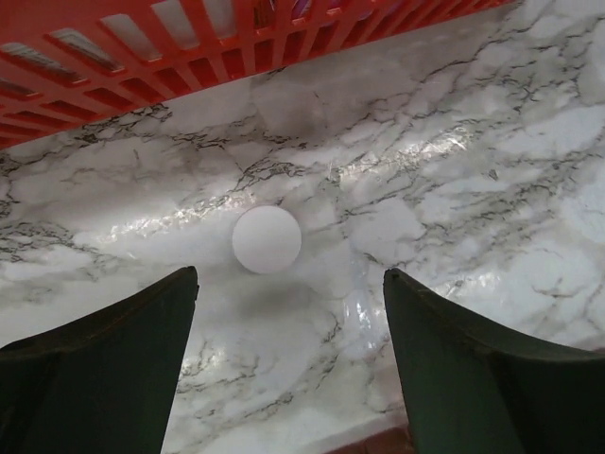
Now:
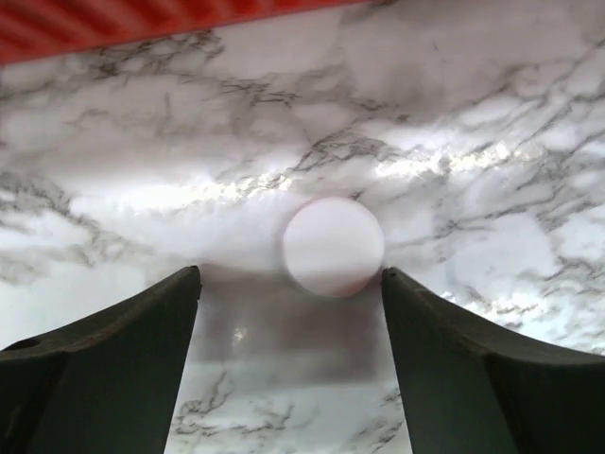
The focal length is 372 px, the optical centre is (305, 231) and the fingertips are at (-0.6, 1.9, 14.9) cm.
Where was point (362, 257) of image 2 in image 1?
[289, 243]
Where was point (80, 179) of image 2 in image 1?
[79, 219]
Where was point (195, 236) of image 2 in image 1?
[170, 247]
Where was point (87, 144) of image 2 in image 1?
[80, 193]
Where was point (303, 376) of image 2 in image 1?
[262, 334]
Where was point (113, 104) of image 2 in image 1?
[96, 162]
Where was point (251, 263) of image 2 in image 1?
[213, 259]
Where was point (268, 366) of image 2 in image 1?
[236, 332]
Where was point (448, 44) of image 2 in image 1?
[325, 93]
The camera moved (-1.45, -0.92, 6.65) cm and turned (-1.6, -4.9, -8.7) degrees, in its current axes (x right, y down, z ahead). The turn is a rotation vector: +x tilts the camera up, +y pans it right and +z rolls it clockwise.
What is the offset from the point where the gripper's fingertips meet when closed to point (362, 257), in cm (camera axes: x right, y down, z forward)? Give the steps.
Same point in image 1: (289, 243)
Lens distortion: small
With the camera's turn undone = (289, 243) rotated by (1.6, 4.9, 8.7) degrees = (320, 232)
Parallax in x = 320 − 362 = -42 px
Pixels from centre = 320 − 305 = 15 px
Depth = (focal length × move right − pixels from centre × move ahead) / parallax = (372 × (-1.45) − 15 × 6.65) / (-42) = (-539.4 − 99.75) / (-42) = -639.15 / (-42) = 15.2 cm
Right of the camera = (x − centre x) × depth / focal length = (362 − 305) × 15.2 / 372 = 2.3 cm
Down from the camera = (y − centre y) × depth / focal length = (257 − 231) × 15.2 / 372 = 1.1 cm
From the fingertips = (right, down, depth) − fingertips = (2.3, 1.1, 15.2) − (-0.6, 1.9, 14.9) = (2.9, -0.8, 0.3) cm
Would the fingertips close on that exact spot? maybe
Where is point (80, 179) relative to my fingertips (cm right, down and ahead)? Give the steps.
Same point in image 1: (79, 219)
Lens distortion: small
With the camera's turn undone = (79, 219) rotated by (1.6, 4.9, 8.7) degrees = (125, 179)
Parallax in x = 125 − 80 = 45 px
Pixels from centre = 125 − 305 = -180 px
Depth = (focal length × move right − pixels from centre × move ahead) / parallax = (372 × (-1.45) − (-180) × 6.65) / 45 = (-539.4 − (-1197)) / 45 = 657.6 / 45 = 14.6 cm
Right of the camera = (x − centre x) × depth / focal length = (80 − 305) × 14.6 / 372 = -8.8 cm
Down from the camera = (y − centre y) × depth / focal length = (179 − 231) × 14.6 / 372 = -2.0 cm
From the fingertips = (right, down, depth) − fingertips = (-8.8, -2.0, 14.6) − (-0.6, 1.9, 14.9) = (-8.2, -3.9, -0.3) cm
Would the fingertips close on that exact spot? no
